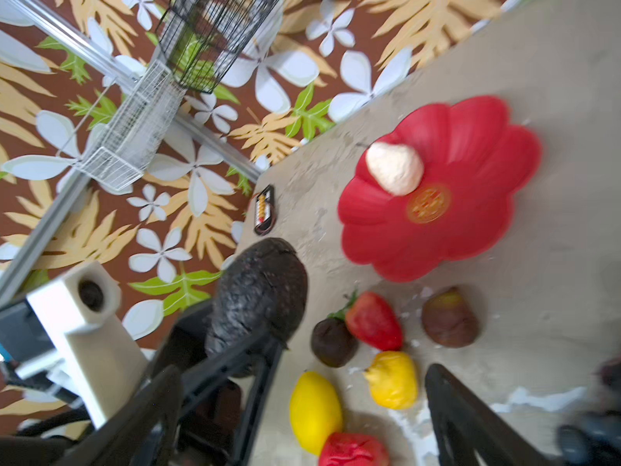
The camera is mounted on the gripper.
| point (253, 162) camera range (millimeters) | 923 |
| point (150, 255) camera range (millimeters) | 663 |
| point (219, 28) camera range (millimeters) | 544 |
